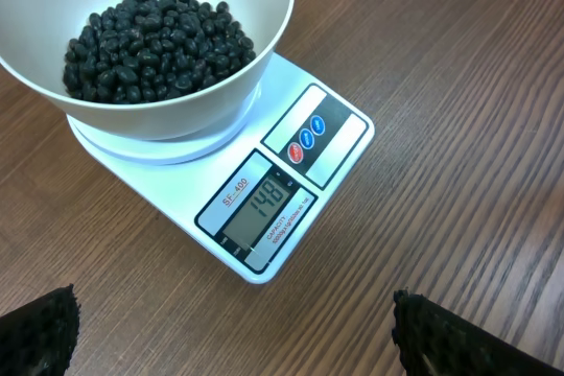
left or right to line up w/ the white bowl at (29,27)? left
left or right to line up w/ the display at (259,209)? right
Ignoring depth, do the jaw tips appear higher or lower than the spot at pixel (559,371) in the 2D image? higher
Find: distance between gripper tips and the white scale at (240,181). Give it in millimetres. 140 mm
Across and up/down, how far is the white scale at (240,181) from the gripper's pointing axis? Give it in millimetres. 1 mm to the left, 24 mm down
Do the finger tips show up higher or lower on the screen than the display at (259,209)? lower
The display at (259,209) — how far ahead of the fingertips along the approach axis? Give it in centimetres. 13 cm
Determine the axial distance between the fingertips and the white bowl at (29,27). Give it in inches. 6 in
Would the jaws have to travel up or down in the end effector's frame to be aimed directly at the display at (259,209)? down
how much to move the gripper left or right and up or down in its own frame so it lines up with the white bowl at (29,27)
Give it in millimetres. 130 mm to the left, 71 mm up
